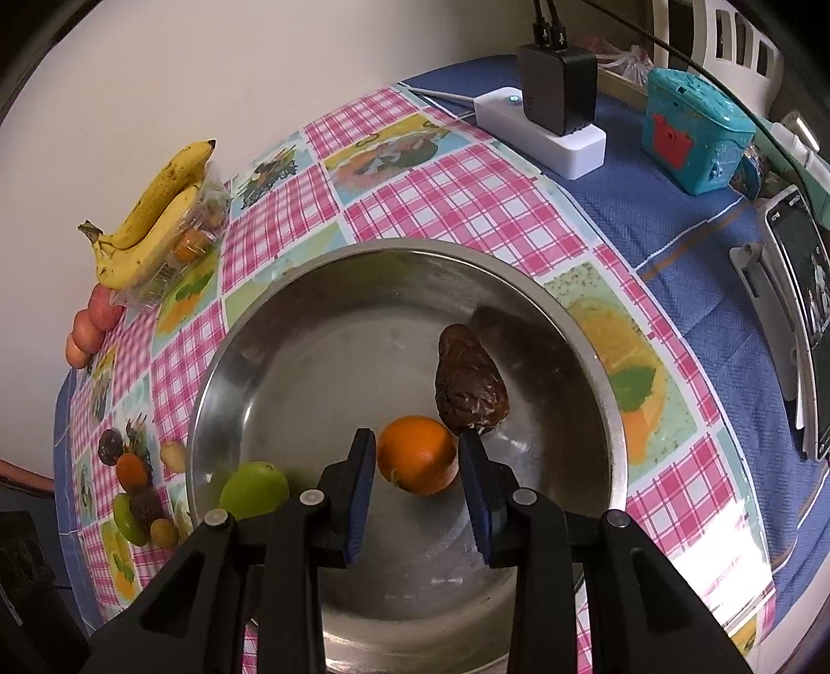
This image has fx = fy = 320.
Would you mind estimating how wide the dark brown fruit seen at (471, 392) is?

2.8 centimetres

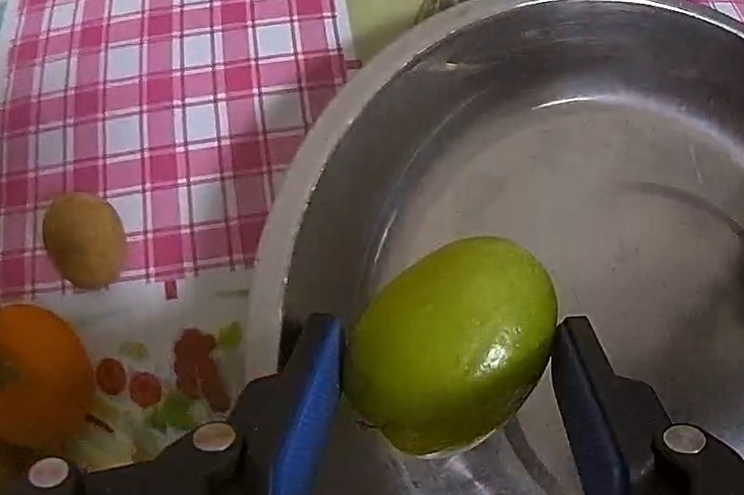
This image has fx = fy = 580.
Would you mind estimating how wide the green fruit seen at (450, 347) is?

4.8 centimetres

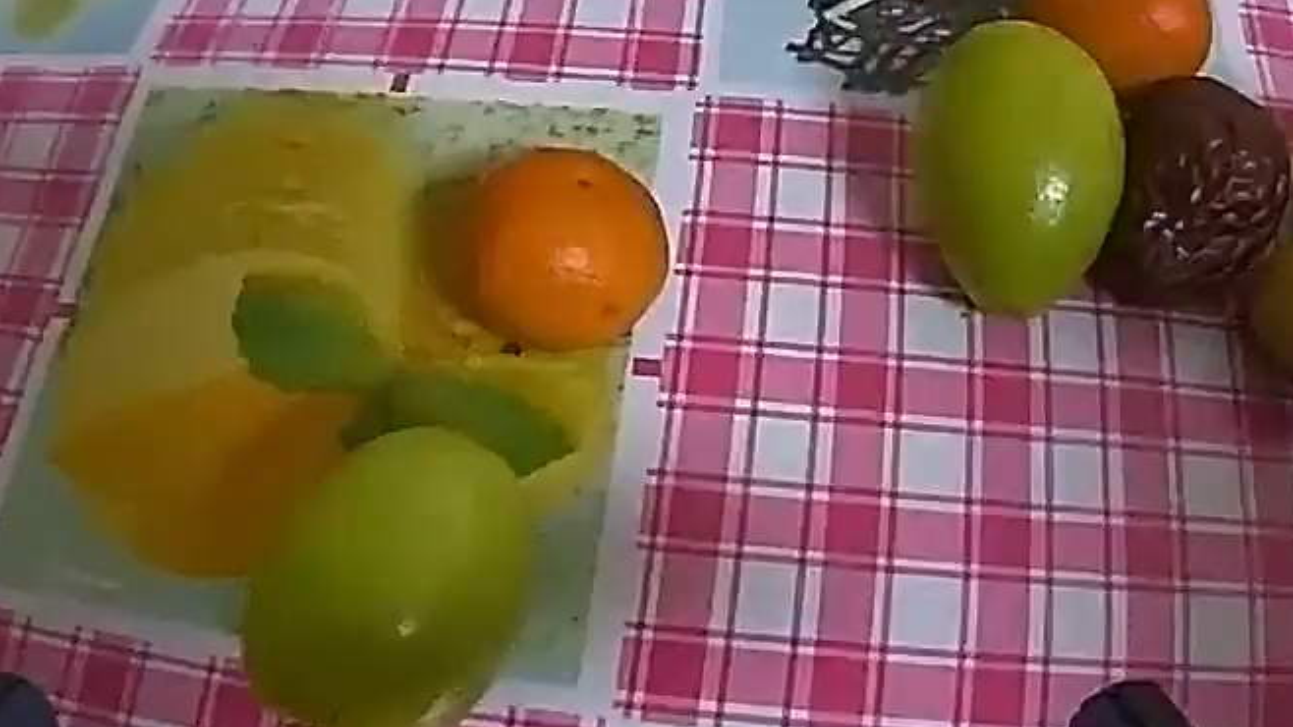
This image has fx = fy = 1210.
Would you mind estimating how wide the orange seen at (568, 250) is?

3.3 centimetres

